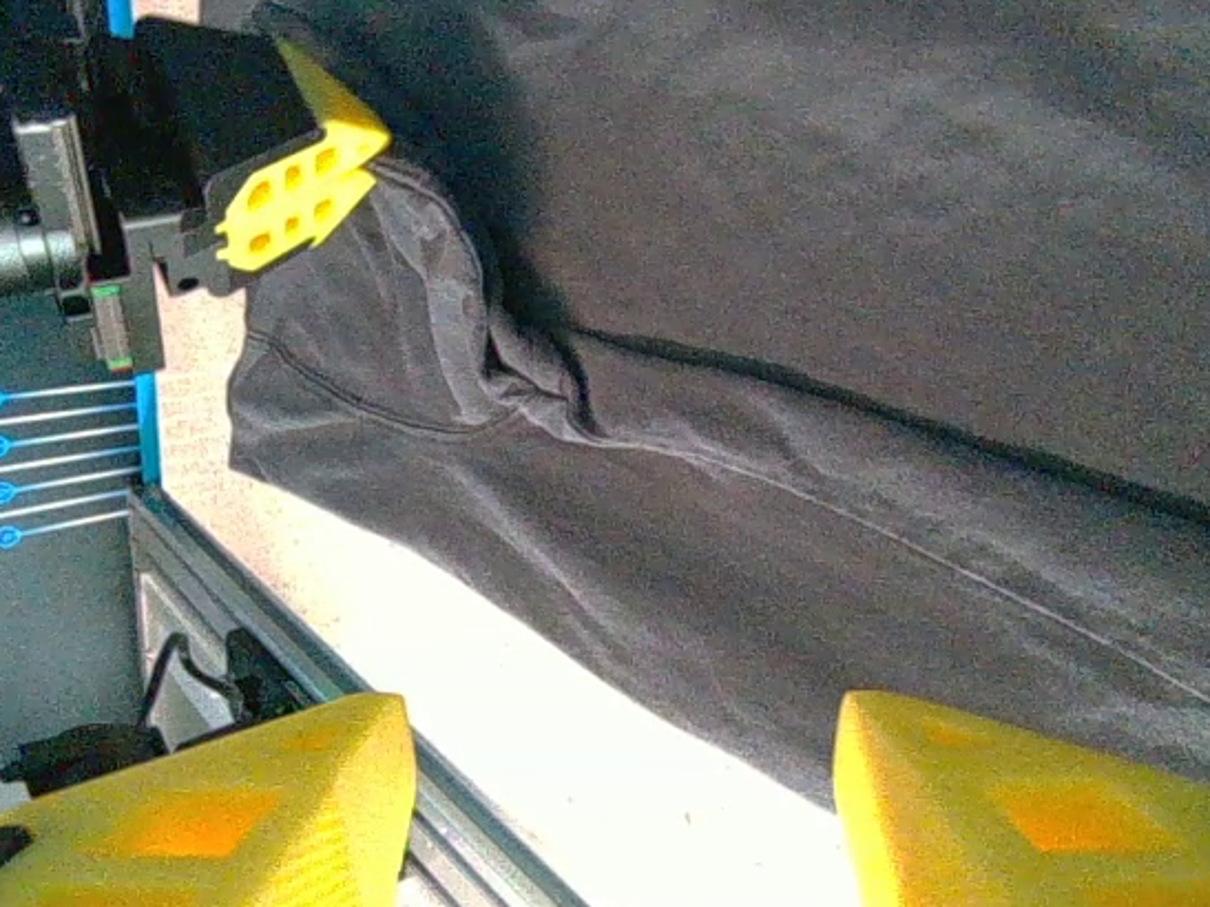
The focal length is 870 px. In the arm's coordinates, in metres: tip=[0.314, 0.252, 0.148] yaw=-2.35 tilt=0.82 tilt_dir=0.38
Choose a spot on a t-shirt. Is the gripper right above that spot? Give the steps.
T-shirt: pixel (826, 315)
Where the gripper would land: (1056, 495)
Gap right in the picture ≈ -0.058 m
Gap up in the picture ≈ 0.037 m
Picture right, in the arm's axes = (cos(yaw), sin(yaw)) = (cos(-2.35), sin(-2.35)) = (-0.703, -0.711)
Picture up, in the arm's axes = (-sin(yaw), cos(yaw)) = (0.711, -0.703)
Move = gap right × picture right + gap up × picture up = -0.058 × (-0.703, -0.711) + 0.037 × (0.711, -0.703) = (0.067, 0.015) m
Target = tip + move = (0.314, 0.252) + (0.067, 0.015) = (0.381, 0.267) m
Length of the move = √(0.067² + 0.015²) = 0.069 m
Lined up (within 0.02 m)? 0.069 ≥ 0.02, so no
